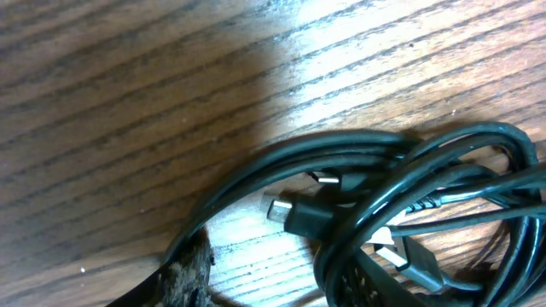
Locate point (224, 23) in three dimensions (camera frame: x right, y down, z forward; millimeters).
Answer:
(-13, -35, 73)

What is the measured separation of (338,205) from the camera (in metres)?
0.10

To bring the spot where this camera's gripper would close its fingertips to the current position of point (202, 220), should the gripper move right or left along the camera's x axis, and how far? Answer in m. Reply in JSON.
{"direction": "left", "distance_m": 0.022}

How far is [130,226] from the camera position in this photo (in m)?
0.09

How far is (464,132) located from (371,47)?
0.04m

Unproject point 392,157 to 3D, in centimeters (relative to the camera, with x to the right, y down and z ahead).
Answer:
(4.1, 0.1, 9.5)

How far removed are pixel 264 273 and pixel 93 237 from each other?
0.06 meters

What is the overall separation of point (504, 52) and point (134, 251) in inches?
5.52

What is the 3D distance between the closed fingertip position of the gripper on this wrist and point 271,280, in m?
0.02

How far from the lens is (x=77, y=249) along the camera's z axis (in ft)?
0.29

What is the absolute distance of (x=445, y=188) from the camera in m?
0.10

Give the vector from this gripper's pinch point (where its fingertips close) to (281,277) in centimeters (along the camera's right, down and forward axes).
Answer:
(0.4, 1.4, 1.2)

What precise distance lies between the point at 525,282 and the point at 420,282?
2.18 inches

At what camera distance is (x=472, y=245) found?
0.402 ft

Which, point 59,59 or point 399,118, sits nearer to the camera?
point 59,59

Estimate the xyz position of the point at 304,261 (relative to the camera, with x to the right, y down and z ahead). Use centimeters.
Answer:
(1.2, 4.1, 10.7)

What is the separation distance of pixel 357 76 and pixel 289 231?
0.06 m

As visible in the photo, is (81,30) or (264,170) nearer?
(81,30)

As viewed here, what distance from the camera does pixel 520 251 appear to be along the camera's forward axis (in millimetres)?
118

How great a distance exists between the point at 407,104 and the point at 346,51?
0.03 metres

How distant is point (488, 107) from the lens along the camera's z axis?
0.10 m

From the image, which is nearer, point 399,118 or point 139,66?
point 139,66

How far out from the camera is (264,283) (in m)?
0.11

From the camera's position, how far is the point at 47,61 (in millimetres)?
68

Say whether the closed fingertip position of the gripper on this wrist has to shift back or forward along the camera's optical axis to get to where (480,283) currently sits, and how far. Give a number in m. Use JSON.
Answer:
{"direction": "forward", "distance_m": 0.034}
